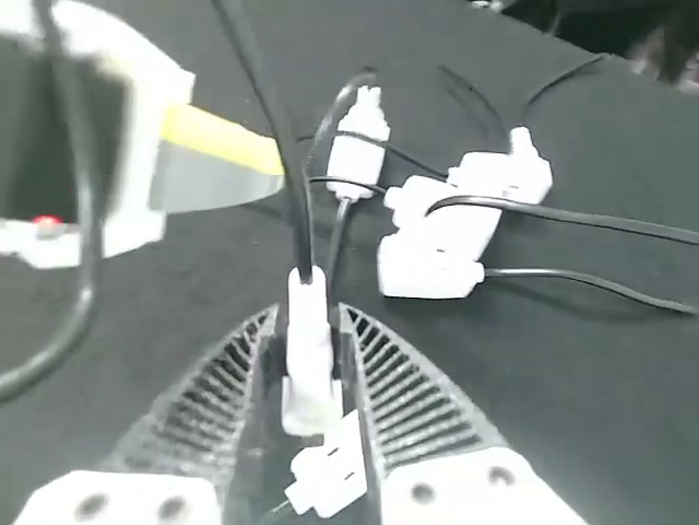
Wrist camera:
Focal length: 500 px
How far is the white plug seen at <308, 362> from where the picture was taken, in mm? Somewhere near 125 mm.
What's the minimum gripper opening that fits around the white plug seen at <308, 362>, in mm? I'd estimate 12 mm.
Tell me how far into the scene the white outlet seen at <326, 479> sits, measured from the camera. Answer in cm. Roughly 22.7 cm.
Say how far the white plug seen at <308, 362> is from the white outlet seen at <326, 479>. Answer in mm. I get 127 mm.
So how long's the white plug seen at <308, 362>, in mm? I'd guess 44 mm.
